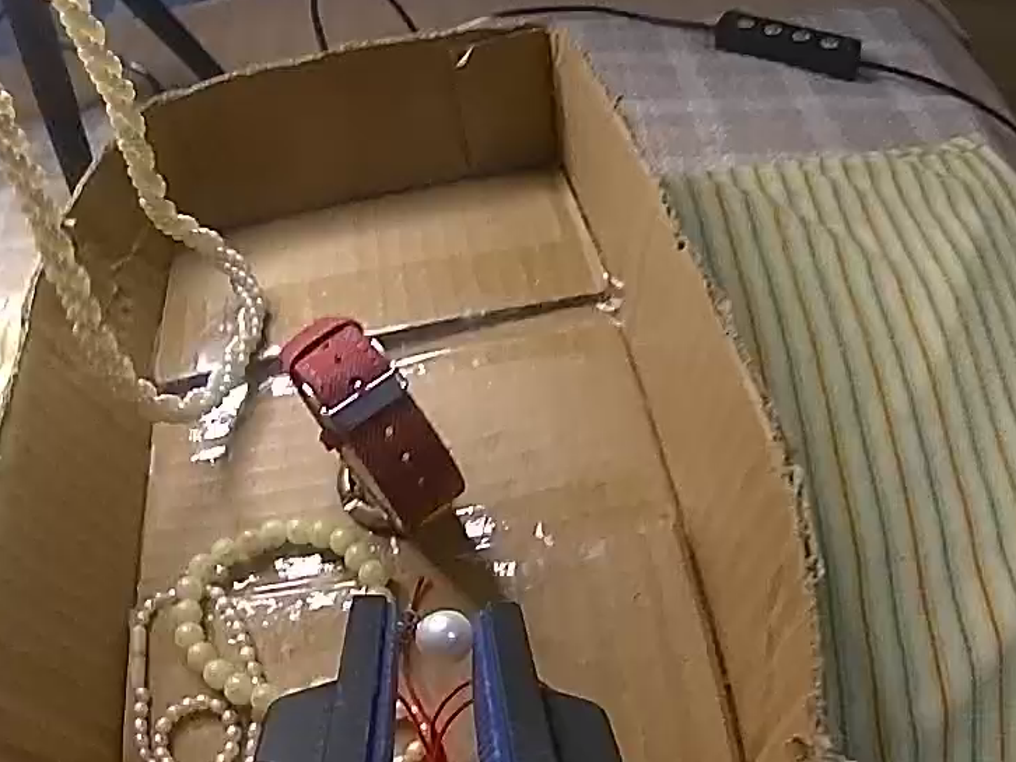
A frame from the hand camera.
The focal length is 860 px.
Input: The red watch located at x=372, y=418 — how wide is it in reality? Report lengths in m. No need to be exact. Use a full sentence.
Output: The red watch located at x=372, y=418 measures 0.02 metres across.
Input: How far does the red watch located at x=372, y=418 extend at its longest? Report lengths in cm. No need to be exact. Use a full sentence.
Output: The length of the red watch located at x=372, y=418 is about 6 centimetres.
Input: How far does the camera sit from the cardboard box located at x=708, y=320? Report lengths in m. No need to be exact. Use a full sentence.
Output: In camera coordinates, the cardboard box located at x=708, y=320 has a depth of 0.19 metres.
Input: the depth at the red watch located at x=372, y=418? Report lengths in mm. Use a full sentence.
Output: The red watch located at x=372, y=418 sits 196 millimetres from the camera.
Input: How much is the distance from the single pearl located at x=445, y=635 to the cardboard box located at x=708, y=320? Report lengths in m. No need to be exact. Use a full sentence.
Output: distance from the single pearl located at x=445, y=635 to the cardboard box located at x=708, y=320 is roughly 0.10 metres
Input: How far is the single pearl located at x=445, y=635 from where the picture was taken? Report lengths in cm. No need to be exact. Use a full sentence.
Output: The single pearl located at x=445, y=635 has a depth from the camera of 21 centimetres.
